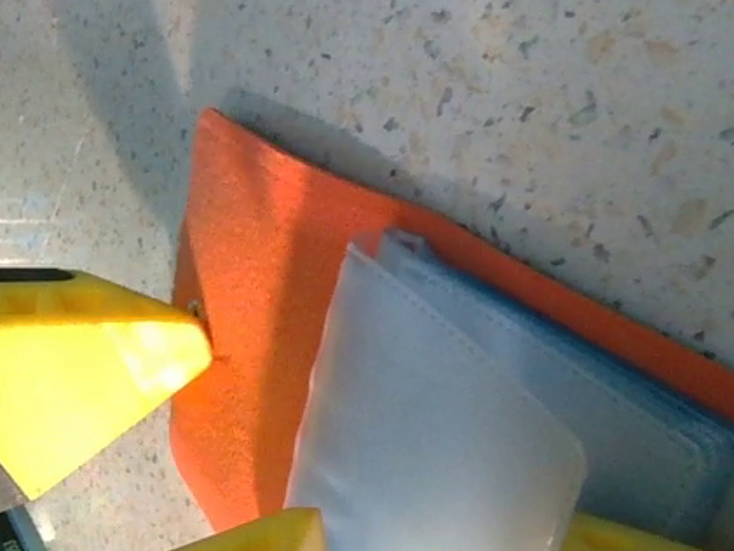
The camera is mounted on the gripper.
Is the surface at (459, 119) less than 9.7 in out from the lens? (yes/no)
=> yes
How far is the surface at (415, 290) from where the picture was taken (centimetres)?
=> 10.7 cm or so.
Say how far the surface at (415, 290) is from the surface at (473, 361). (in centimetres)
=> Estimated: 1.6 cm.
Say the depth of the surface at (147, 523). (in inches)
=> 9.0 in.
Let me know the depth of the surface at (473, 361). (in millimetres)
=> Somewhere near 98 mm.
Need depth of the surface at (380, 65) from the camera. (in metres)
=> Maybe 0.125 m.
